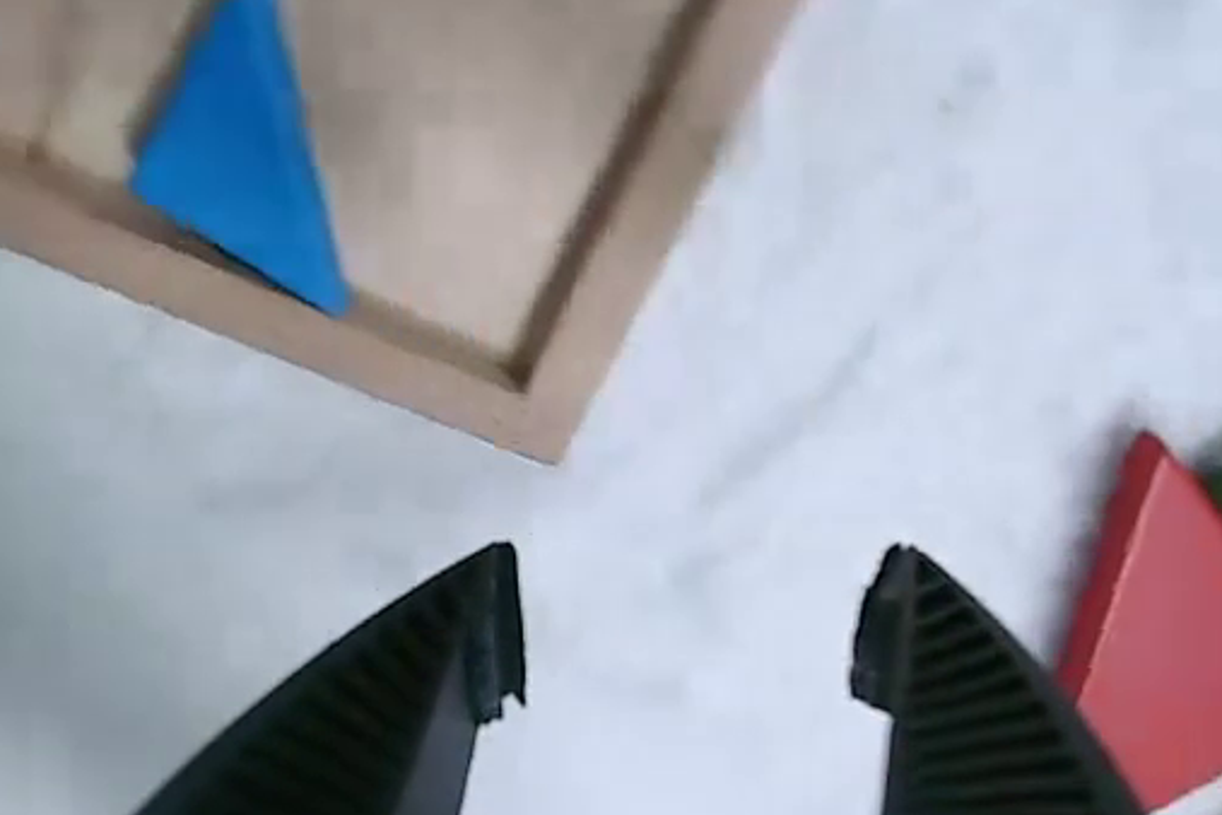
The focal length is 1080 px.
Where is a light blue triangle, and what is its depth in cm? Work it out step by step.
Position in the image: (242, 150)
Endpoints: (128, 178), (310, 133)
Size in the image = √((310 − 128)² + (178 − 133)²) = 187 px
True size ≈ 2.6 cm
Distance from the camera = focal length × true size / size in the image = 1080 × 2.6 / 187 = 15.0 cm
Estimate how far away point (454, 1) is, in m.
0.146
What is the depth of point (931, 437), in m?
0.177
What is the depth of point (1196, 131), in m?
0.154
